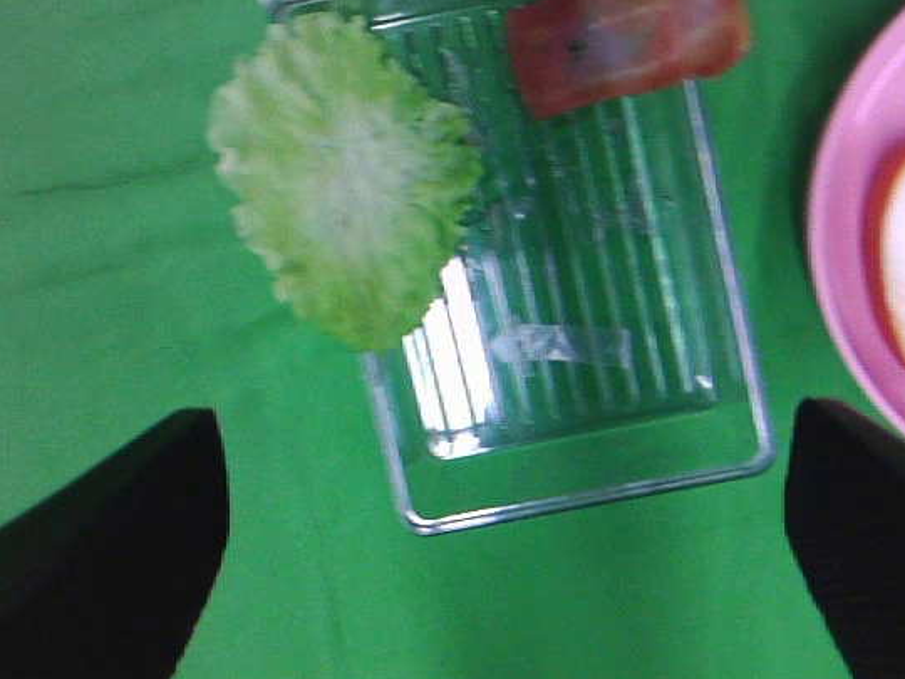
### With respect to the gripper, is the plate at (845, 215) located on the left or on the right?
Right.

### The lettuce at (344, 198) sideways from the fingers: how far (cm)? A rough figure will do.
5 centimeters to the left.

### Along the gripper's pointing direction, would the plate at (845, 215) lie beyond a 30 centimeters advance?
Nope.

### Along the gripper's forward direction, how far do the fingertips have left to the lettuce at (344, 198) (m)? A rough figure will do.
0.17 meters.

